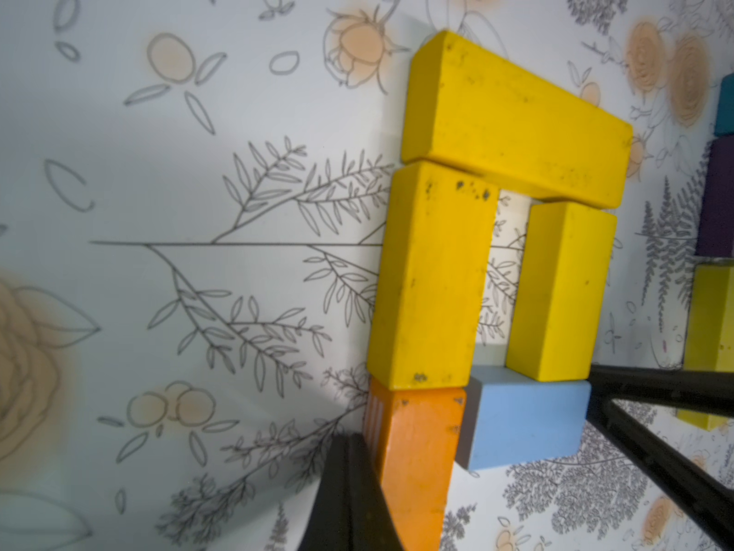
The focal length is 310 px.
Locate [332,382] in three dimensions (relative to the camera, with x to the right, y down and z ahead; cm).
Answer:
(-1.1, 3.0, 9.3)

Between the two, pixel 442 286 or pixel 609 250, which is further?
pixel 609 250

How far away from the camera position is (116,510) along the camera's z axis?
70 mm

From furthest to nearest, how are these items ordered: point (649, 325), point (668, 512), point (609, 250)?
point (668, 512) > point (649, 325) > point (609, 250)

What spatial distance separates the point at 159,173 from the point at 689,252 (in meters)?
0.257

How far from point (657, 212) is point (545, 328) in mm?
108

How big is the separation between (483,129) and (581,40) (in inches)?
3.07

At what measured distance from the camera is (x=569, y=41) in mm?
124

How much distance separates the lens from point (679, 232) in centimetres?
18.0

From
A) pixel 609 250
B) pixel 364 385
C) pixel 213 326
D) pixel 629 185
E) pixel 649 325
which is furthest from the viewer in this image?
pixel 649 325

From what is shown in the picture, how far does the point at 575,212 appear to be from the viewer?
0.113 meters

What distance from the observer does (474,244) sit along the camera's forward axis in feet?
0.305

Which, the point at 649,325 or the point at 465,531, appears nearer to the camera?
the point at 465,531

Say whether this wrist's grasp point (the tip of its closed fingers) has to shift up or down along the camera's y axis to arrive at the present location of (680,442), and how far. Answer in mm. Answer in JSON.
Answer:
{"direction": "down", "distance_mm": 50}

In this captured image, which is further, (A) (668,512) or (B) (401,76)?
(A) (668,512)

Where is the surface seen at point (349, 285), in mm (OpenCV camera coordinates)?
(-5, 3, 92)

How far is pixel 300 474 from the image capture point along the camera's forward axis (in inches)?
3.61

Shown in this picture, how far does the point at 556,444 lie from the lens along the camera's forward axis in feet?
0.401

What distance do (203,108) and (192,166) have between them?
0.013 metres

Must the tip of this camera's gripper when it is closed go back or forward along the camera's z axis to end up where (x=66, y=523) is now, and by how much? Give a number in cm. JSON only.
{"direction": "back", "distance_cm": 3.0}

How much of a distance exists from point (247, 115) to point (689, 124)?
0.724 feet

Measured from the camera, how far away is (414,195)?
0.272ft

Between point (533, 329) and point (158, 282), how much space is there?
121 mm

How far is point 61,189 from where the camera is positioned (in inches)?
2.30

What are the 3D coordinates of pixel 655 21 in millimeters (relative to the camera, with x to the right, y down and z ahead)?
(127, -106, 147)

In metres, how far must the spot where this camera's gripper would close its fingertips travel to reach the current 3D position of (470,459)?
0.042

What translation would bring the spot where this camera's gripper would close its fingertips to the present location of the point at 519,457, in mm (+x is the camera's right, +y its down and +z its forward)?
(60, 10, 18)
